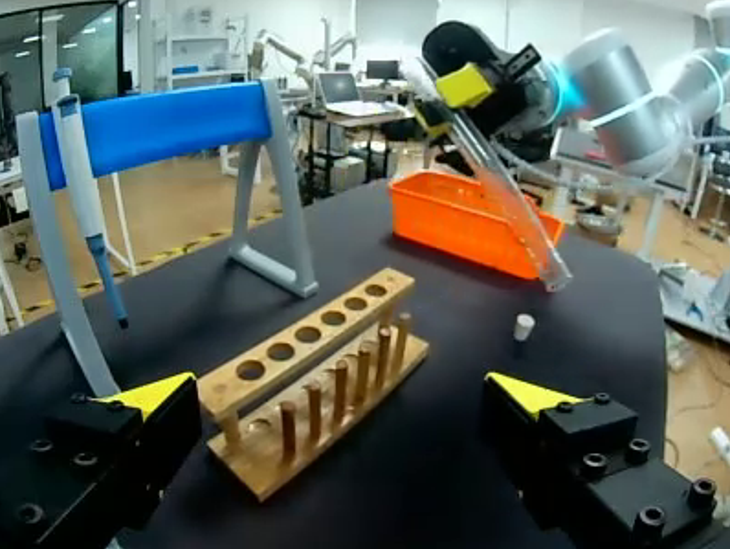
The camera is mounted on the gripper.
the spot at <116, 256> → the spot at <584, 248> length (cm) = 224
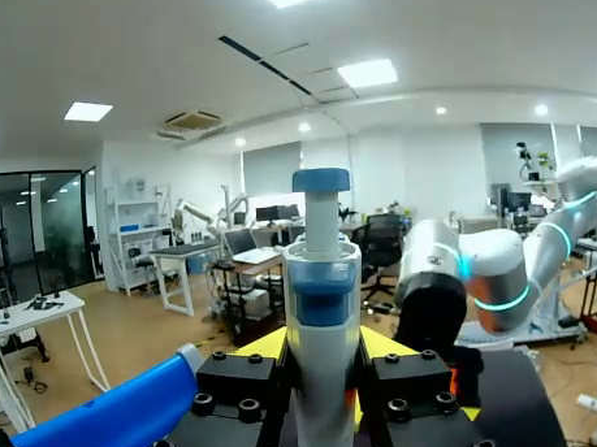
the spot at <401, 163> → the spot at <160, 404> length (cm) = 530
